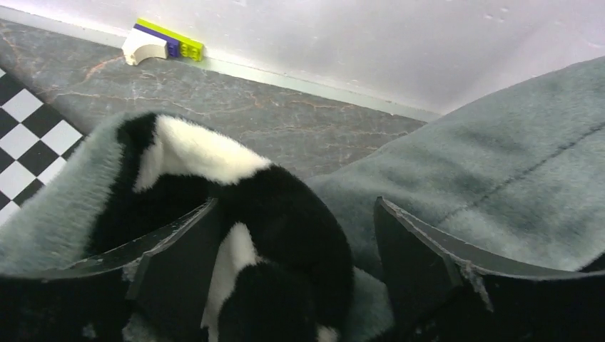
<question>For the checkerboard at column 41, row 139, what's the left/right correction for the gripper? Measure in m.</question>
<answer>0.324 m left.</answer>
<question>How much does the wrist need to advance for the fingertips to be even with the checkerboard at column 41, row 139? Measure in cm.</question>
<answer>19.2 cm.</answer>
